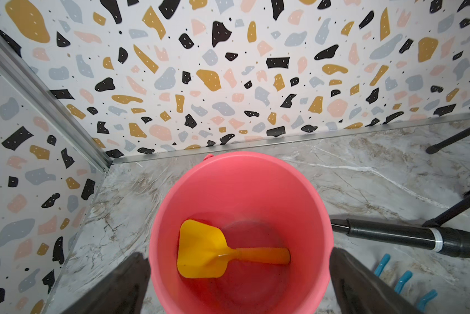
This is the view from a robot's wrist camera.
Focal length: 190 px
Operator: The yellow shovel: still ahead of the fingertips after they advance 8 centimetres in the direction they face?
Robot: yes
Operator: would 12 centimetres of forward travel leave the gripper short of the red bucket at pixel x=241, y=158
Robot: yes
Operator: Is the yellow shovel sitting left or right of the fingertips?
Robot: Left.
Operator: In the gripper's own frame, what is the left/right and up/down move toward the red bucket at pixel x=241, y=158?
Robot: It's 0.4 centimetres right and 4.8 centimetres down in the gripper's frame.
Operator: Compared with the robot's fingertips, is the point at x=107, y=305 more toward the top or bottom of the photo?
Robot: The point at x=107, y=305 is closer to the bottom edge than the robot's fingertips.
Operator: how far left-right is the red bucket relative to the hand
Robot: Approximately 0.4 centimetres right.
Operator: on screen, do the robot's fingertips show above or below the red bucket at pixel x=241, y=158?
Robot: In the photo, the robot's fingertips are below the red bucket at pixel x=241, y=158.
